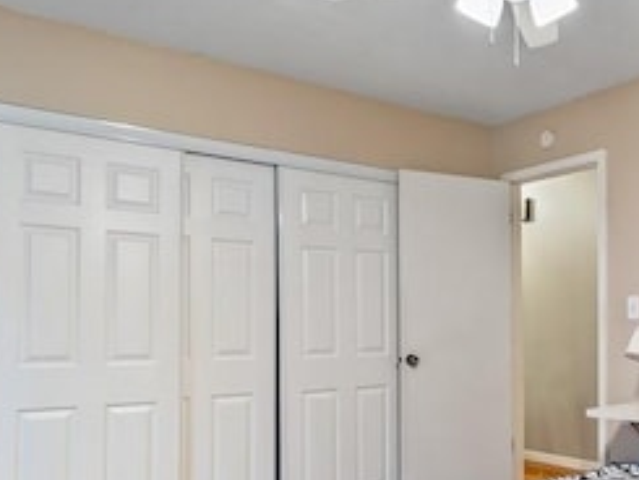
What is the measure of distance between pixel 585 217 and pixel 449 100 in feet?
5.55

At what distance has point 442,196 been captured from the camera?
4516 millimetres

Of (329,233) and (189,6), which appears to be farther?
(329,233)

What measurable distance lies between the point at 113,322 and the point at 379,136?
5.91 ft

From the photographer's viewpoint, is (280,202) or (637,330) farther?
(280,202)

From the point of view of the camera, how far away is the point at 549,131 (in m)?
4.41

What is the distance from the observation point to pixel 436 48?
11.8 feet

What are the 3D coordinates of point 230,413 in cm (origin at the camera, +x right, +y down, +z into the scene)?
(-42, 89, 395)

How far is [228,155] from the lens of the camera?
13.4ft

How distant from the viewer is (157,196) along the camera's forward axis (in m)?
3.87

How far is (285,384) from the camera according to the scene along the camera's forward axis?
13.4ft

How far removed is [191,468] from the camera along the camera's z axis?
384 centimetres

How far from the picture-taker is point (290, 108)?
4.25 meters

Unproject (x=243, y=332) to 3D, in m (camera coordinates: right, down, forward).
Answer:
(-0.35, 0.49, 4.01)

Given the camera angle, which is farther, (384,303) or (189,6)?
(384,303)

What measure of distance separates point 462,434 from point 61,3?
2.99m

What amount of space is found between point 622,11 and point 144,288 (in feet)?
8.18

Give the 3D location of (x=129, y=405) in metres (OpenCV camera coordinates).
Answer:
(-0.83, 0.78, 3.69)

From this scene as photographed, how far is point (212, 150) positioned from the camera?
4040 millimetres

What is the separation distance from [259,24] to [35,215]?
127 centimetres

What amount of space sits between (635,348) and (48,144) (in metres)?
2.84
